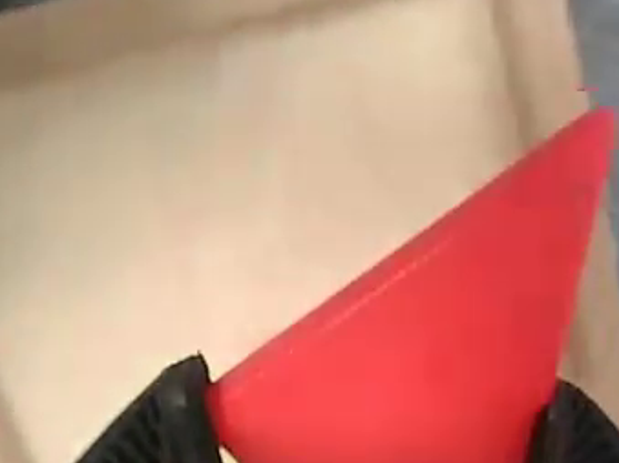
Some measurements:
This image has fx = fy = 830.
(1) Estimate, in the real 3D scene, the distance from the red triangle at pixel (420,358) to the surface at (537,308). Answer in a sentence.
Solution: The estimated distance from the surface at (537,308) to the red triangle at pixel (420,358) is 18 mm.
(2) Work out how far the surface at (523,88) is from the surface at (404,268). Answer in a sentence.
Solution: The estimated distance from the surface at (404,268) to the surface at (523,88) is 57 mm.
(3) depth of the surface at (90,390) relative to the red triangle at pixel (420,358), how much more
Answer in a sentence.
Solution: The depth offset of the surface at (90,390) relative to the red triangle at pixel (420,358) is 42 mm.
